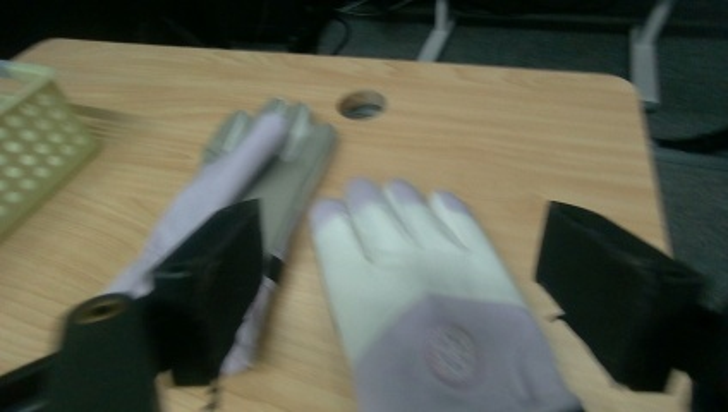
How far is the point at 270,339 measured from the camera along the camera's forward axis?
0.238 meters

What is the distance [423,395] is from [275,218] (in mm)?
154

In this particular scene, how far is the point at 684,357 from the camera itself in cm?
6.5

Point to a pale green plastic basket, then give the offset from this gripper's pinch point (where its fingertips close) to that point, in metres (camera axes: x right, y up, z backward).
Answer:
(33, 155), offset (-0.298, 0.051, -0.212)

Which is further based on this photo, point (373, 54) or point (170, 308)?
point (373, 54)

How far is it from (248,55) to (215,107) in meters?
0.105

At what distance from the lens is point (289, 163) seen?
30.3 centimetres

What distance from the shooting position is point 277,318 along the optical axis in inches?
9.67

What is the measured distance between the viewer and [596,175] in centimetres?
28.7

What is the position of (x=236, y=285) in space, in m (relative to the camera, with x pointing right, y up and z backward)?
(-0.026, -0.016, -0.075)

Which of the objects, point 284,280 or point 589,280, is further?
point 284,280

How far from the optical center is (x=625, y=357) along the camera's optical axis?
0.219 feet

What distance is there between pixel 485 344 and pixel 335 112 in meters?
0.265

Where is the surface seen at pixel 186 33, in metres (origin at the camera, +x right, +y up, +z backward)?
(-0.664, 0.646, -1.392)

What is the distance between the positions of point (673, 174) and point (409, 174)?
105.9 centimetres

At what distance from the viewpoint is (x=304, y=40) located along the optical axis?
1659mm

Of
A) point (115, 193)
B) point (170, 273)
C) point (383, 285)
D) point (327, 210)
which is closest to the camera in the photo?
point (170, 273)

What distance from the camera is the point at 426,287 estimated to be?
20.5cm
